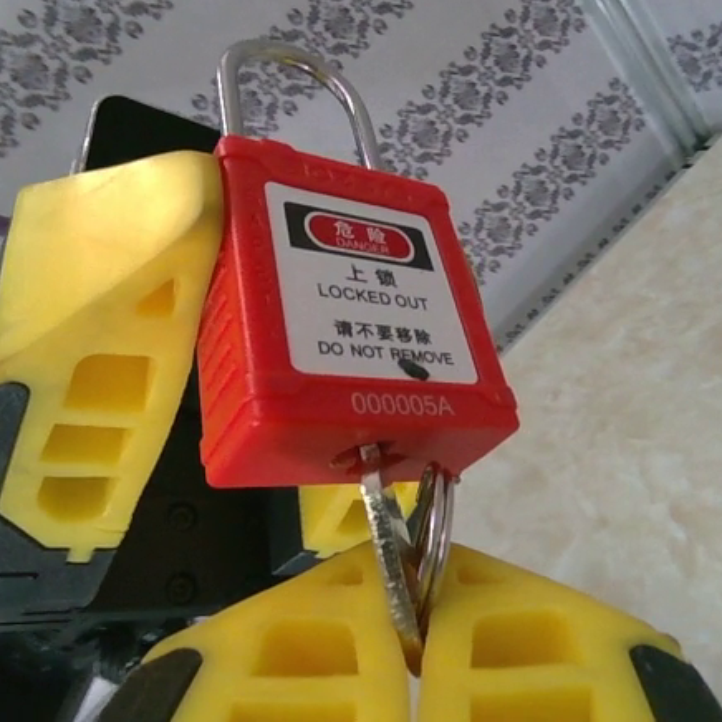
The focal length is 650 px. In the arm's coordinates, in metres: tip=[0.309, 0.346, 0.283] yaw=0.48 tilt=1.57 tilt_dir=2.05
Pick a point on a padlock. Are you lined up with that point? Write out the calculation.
Padlock: at (346, 340)
Where the gripper would land, going straight down: (408, 577)
Error right in the picture ~ 0.015 m (measured in the arm's xy plane; from this camera angle, the point appears left of the landing spot)
Error up in the picture ~ 0.006 m
Picture right, in the arm's axes = (cos(yaw), sin(yaw)) = (cos(0.48), sin(0.48)) = (0.887, 0.462)
Picture up, in the arm's axes = (-sin(yaw), cos(yaw)) = (-0.462, 0.887)
Move = error right * picture right + error up * picture up = 0.015 * (0.887, 0.462) + 0.006 * (-0.462, 0.887) = (0.011, 0.012) m
Goal = tip + move = (0.309, 0.346) + (0.011, 0.012) = (0.320, 0.358) m
Distance to move = sqrt(0.011**2 + 0.012**2) = 0.016 m
Lined up (within 0.02 m)? 0.016 < 0.02, so yes
